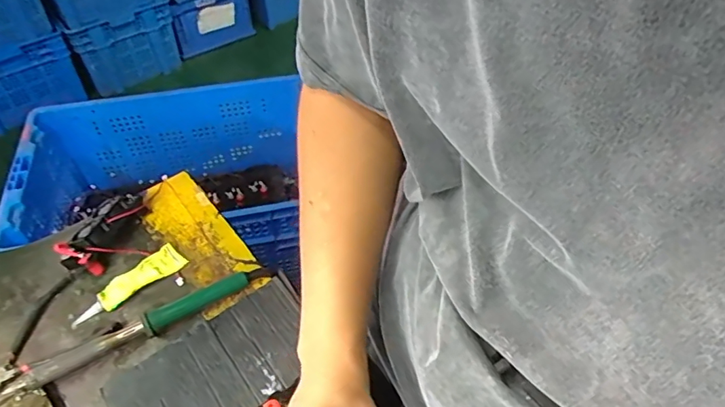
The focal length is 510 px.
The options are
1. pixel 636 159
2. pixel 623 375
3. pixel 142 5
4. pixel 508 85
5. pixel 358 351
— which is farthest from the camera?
pixel 142 5

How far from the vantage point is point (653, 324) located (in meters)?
0.229

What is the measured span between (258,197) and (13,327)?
0.561 m

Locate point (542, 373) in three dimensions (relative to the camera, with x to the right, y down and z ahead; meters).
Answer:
(0.095, 0.089, 0.268)

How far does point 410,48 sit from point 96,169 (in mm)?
1093

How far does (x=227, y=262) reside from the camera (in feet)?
2.148

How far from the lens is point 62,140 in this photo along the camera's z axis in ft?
3.577

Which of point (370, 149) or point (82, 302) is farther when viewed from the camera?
point (82, 302)

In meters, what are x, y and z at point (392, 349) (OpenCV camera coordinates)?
(0.025, 0.120, 0.418)

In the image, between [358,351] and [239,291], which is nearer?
[358,351]

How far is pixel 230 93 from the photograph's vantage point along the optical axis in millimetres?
1117

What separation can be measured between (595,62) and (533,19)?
2.9 cm

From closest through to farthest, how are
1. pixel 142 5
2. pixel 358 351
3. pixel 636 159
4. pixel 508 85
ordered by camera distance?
1. pixel 636 159
2. pixel 508 85
3. pixel 358 351
4. pixel 142 5

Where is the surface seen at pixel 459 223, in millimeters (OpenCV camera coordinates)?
(64, 13, 338)

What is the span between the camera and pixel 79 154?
1132 millimetres

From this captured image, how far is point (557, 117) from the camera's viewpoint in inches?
8.54

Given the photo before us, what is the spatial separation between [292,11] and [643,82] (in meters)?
2.388

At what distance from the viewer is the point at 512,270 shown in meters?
0.288

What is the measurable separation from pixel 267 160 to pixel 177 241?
1.964ft

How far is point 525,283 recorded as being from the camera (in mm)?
283

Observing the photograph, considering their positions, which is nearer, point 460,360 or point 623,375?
point 623,375

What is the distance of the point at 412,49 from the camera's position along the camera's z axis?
0.277 meters

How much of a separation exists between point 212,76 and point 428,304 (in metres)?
2.195
